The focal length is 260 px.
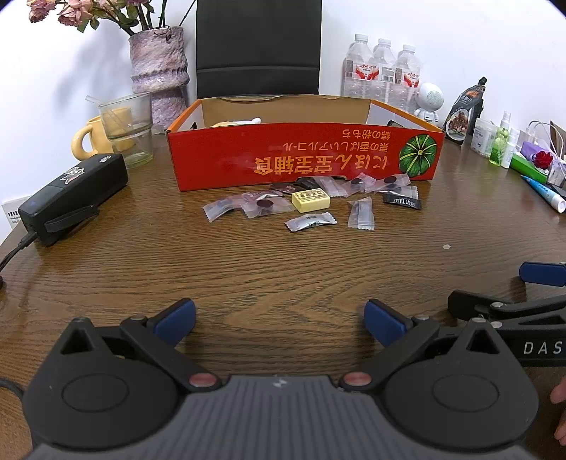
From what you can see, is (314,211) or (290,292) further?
(314,211)

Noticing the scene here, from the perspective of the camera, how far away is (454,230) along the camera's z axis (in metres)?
0.227

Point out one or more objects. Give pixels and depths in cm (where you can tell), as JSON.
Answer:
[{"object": "black coffee candy packet", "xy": [402, 204], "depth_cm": 25.6}, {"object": "red cardboard box", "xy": [304, 159], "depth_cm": 27.2}, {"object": "glass", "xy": [127, 127]}, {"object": "yellow block candy", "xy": [310, 200], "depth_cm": 24.0}]

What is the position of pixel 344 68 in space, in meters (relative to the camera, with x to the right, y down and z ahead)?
(0.158, -0.429, 0.555)

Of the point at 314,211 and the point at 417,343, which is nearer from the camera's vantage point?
the point at 417,343

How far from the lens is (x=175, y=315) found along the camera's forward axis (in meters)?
0.114

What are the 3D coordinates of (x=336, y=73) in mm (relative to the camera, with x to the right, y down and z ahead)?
(138, -416, 565)

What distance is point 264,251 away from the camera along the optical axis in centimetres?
20.1

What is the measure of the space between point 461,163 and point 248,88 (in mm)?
444

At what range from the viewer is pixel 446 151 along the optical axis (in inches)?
17.43

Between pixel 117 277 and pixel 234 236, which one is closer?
pixel 117 277

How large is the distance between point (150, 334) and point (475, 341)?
116 millimetres

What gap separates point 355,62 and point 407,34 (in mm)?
199

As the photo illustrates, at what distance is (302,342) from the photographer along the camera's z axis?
141 millimetres

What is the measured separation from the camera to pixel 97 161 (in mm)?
259

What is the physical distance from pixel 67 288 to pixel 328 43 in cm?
68.7

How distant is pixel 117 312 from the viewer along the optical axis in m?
0.149

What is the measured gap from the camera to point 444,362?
0.058m
